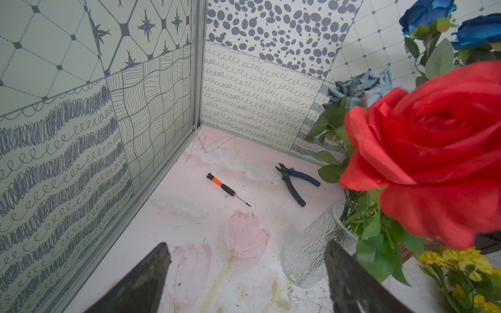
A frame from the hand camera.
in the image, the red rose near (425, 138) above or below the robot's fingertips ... above
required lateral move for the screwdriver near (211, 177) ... left
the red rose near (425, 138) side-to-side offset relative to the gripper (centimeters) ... 9.0 right
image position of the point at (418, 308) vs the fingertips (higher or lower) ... lower
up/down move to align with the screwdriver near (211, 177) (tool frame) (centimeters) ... 19.4 down
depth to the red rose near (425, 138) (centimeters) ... 8.8
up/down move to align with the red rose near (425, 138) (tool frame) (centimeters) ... 5.4 up
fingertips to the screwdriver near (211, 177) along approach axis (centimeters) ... 34.7
